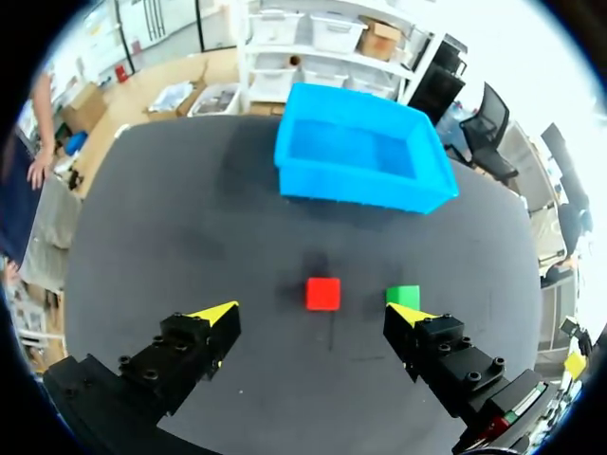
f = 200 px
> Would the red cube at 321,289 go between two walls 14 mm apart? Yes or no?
no
